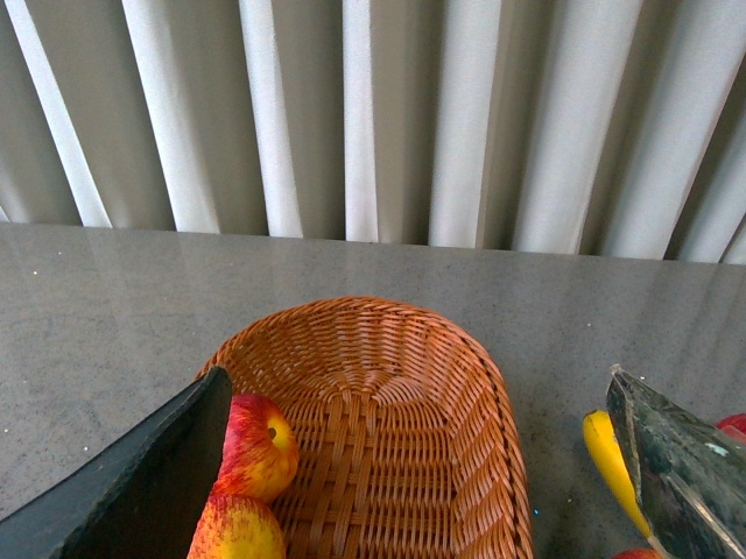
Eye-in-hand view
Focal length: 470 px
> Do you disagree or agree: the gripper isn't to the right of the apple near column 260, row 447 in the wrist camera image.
Disagree.
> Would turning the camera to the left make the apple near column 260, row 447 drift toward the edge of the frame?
No.
